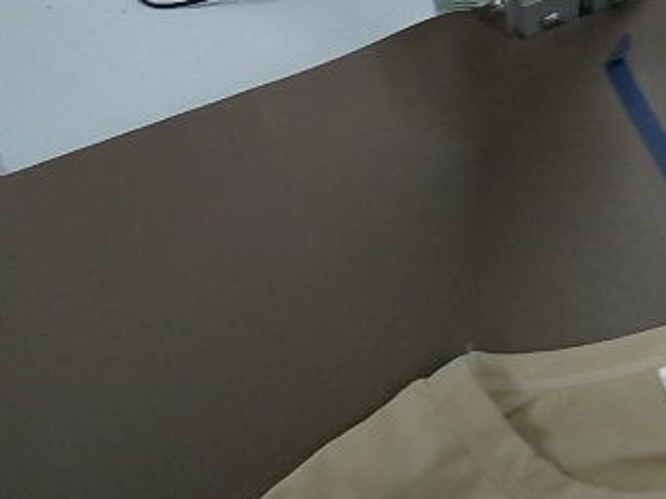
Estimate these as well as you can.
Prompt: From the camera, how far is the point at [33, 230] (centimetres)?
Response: 47.7 centimetres

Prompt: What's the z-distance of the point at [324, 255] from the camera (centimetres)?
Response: 44.2 centimetres

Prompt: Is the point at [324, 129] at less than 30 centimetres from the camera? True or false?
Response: False

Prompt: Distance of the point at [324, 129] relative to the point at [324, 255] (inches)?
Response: 2.8 inches

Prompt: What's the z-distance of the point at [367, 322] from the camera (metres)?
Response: 0.423 metres

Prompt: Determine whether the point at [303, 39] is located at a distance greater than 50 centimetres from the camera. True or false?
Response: True

